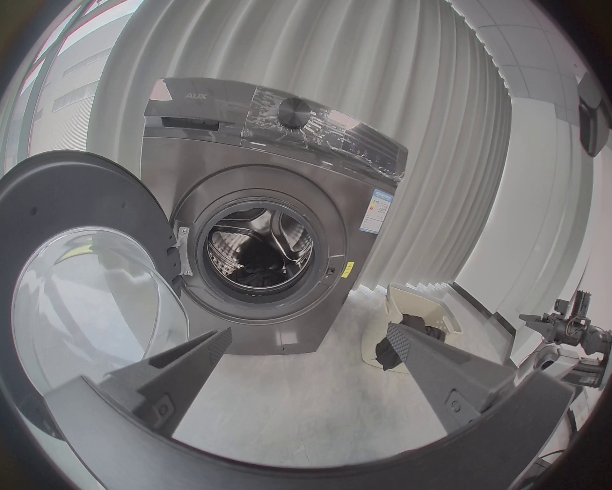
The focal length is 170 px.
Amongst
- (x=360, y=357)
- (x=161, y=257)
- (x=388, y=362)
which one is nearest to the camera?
(x=161, y=257)

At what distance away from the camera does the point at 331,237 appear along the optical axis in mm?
410

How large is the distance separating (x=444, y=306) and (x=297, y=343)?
29.83 inches

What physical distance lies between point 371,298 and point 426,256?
711 mm

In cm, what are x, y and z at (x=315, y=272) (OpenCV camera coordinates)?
(2.7, 7.8, 44.9)

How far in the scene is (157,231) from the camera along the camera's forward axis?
0.748 ft

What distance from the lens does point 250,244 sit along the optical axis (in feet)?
2.266

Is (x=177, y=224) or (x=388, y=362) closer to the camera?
(x=177, y=224)

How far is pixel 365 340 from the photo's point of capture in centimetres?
72.9

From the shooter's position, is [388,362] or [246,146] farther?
[388,362]

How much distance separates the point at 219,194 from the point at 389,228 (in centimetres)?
106.4

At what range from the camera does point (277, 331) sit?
53.2 cm

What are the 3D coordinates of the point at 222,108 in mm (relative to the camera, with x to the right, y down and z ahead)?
(-145, -238, 219)

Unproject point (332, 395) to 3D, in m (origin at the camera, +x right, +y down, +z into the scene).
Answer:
(0.105, 0.598, 0.507)

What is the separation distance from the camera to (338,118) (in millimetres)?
279

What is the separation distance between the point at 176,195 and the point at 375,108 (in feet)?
3.124

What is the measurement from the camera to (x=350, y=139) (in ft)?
0.973

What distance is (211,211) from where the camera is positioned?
1.036 ft

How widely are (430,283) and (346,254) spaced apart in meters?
1.734

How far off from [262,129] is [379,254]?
3.612 ft

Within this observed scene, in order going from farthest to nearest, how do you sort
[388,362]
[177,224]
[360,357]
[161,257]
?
[360,357] → [388,362] → [177,224] → [161,257]

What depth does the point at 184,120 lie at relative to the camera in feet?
0.694
